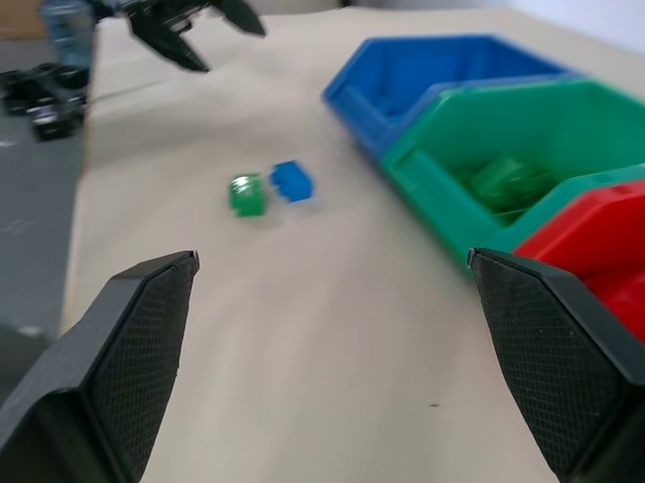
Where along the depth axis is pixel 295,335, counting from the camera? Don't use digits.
Eight inches

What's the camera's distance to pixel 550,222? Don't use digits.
Seven inches

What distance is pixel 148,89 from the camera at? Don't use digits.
Seventeen inches

